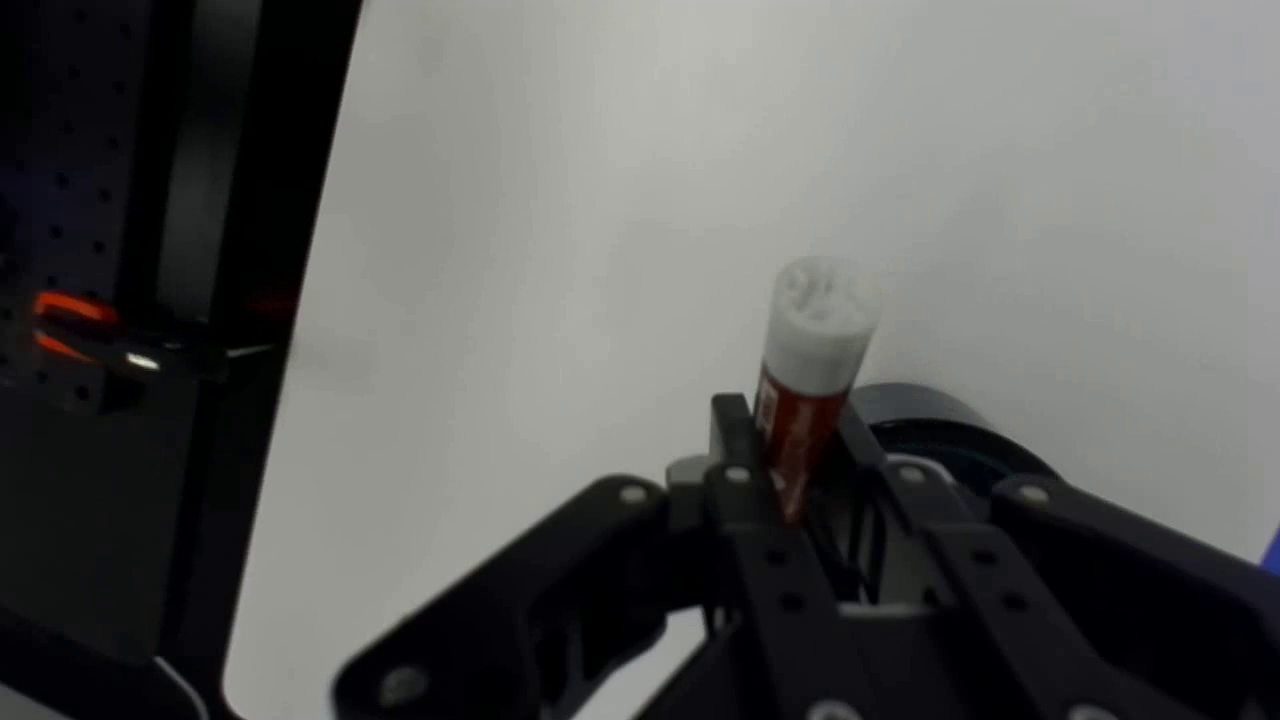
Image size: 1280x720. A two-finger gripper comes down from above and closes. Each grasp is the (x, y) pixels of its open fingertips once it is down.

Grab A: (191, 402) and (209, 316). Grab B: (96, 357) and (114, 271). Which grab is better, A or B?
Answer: A

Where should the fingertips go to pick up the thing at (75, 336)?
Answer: [[145, 393], [163, 307]]

